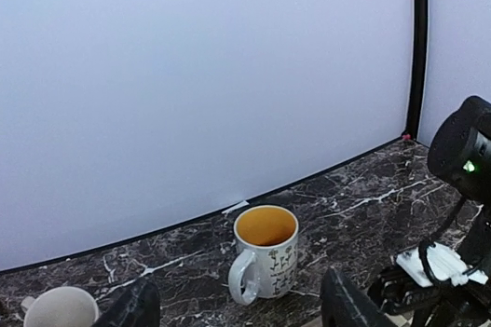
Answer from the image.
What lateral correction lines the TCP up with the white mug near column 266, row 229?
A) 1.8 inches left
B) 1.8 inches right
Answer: B
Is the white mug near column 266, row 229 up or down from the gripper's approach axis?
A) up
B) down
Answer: B
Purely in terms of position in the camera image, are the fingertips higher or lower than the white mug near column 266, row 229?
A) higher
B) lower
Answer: B
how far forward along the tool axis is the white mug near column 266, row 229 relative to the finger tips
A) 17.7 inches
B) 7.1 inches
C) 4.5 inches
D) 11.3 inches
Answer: D
